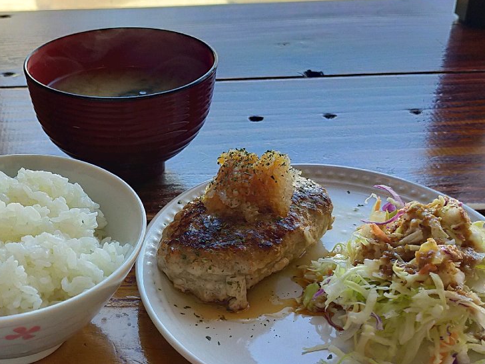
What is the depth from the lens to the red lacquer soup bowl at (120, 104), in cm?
41.5
